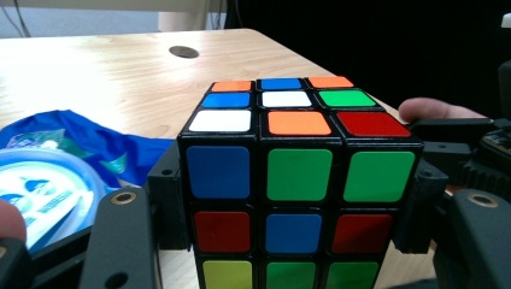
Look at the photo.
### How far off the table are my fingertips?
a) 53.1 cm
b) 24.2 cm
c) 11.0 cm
c

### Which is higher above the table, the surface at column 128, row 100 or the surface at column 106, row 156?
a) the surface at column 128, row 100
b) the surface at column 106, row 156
b

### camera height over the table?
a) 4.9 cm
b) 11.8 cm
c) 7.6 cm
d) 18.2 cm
d

